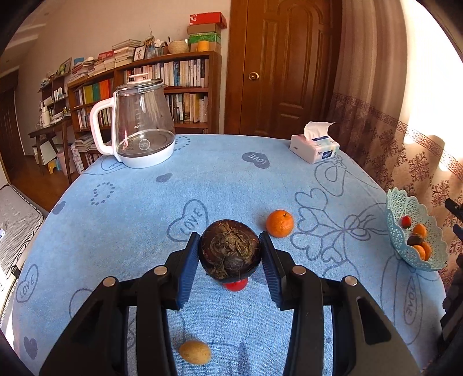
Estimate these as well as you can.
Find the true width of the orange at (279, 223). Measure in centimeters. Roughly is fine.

About 4 centimetres

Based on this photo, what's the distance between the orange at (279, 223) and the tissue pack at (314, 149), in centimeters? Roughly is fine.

About 27 centimetres

